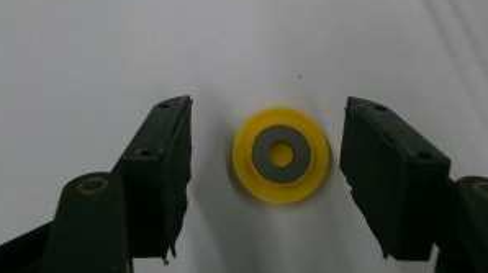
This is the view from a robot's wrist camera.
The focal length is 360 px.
the small yellow wheel located at 279,147 aperture needed = 3.0 cm
the small yellow wheel located at 279,147 depth estimate = 11.4 cm
